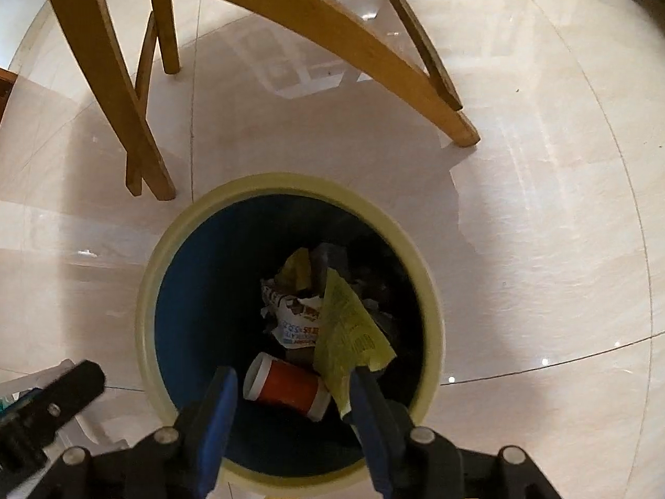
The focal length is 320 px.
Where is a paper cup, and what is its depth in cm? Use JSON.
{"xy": [291, 386], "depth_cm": 29.7}
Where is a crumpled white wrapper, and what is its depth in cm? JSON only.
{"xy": [296, 323], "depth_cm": 33.2}
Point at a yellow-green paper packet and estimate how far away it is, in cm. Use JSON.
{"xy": [349, 333], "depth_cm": 23.9}
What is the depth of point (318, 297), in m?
0.331
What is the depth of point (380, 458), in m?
0.076
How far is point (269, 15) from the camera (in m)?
0.153
